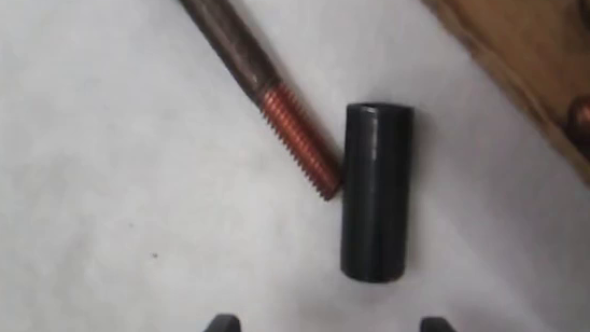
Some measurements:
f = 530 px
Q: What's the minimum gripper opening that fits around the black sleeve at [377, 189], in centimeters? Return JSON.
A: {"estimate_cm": 1.6}
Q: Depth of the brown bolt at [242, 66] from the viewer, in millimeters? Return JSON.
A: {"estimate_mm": 132}
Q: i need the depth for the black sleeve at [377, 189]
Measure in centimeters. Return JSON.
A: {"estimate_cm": 12.5}
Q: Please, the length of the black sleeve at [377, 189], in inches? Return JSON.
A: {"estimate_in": 1.7}
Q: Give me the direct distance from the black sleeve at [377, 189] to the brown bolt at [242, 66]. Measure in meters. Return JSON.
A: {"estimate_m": 0.046}
